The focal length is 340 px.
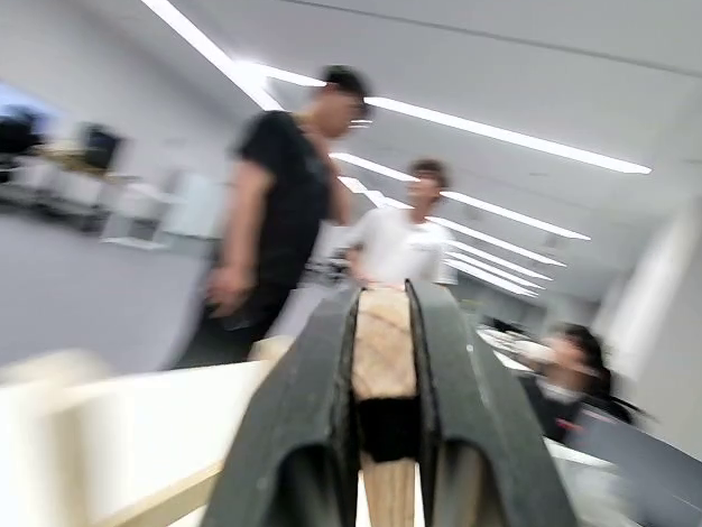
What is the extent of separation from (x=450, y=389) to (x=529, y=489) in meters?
0.02

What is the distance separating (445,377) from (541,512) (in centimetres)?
2.1

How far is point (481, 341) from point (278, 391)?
0.04 m

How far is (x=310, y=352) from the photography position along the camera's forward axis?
63 millimetres

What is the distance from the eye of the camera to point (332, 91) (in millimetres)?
1174

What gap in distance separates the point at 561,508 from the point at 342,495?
32mm

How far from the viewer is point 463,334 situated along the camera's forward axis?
0.06 metres

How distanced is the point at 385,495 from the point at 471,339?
1.54 inches

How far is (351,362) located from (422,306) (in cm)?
1.9

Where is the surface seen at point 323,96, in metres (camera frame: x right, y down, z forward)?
(-0.091, -0.561, 1.182)

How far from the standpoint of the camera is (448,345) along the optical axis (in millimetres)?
61

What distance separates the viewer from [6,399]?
440 mm

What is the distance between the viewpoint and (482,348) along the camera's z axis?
0.205ft

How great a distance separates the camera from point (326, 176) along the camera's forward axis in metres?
1.13

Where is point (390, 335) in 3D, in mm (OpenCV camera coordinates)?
(9, 15, 71)

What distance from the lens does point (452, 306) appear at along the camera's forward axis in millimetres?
72

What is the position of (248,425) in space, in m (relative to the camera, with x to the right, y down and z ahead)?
(-0.017, 0.026, 0.054)

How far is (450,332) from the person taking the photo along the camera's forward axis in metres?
0.06
